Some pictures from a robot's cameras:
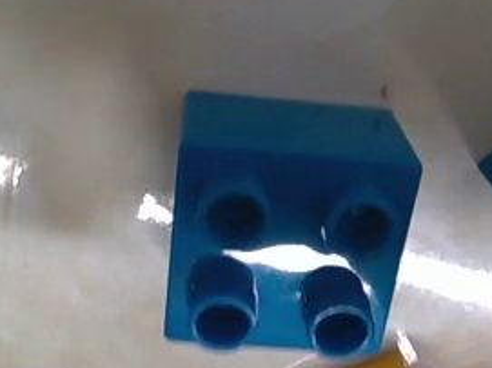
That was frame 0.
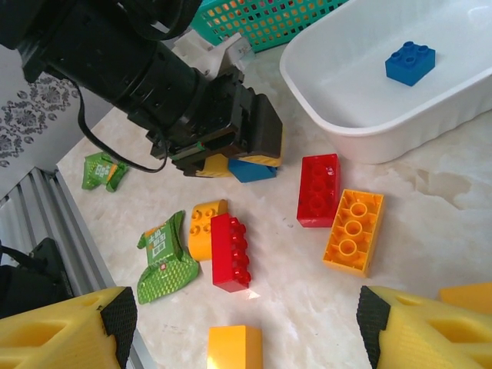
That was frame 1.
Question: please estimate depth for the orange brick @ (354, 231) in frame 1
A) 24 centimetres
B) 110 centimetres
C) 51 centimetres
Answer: A) 24 centimetres

